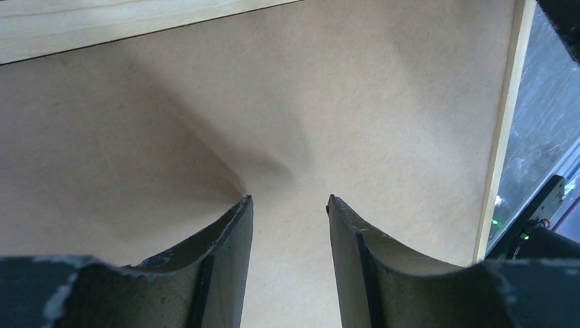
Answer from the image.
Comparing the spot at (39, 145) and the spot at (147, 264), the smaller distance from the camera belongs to the spot at (147, 264).
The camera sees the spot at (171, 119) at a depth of 12.4 centimetres.
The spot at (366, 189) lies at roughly 20.2 centimetres from the camera.
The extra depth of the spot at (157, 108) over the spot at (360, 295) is 4.0 centimetres.
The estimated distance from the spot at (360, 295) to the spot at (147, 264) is 5.5 centimetres.
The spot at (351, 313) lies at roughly 9.4 centimetres from the camera.
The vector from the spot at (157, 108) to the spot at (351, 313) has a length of 10.5 centimetres.
